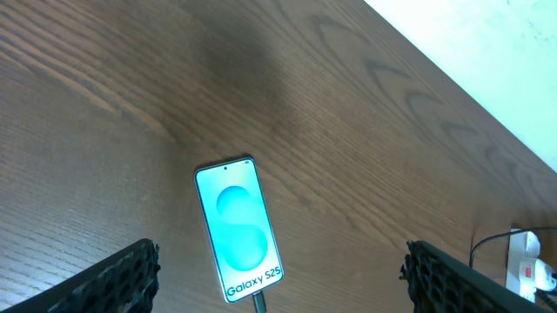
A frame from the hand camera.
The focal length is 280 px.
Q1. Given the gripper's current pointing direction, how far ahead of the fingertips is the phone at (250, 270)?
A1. Roughly 0.151 metres

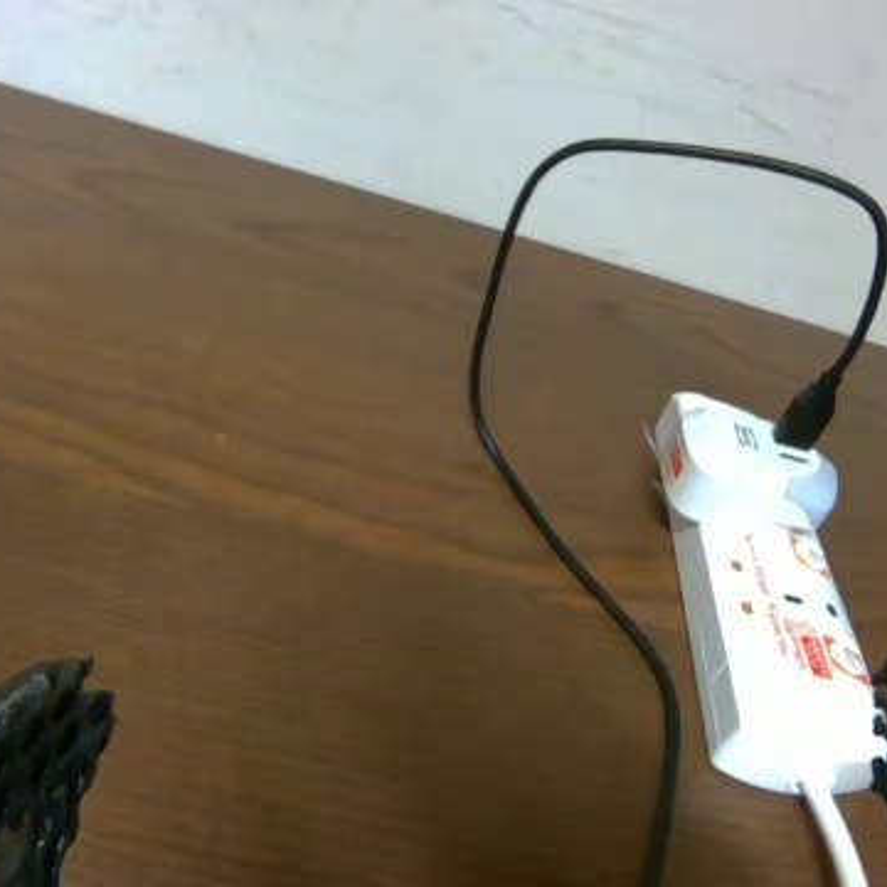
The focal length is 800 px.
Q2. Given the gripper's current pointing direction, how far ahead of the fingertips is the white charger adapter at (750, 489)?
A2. Roughly 0.214 metres

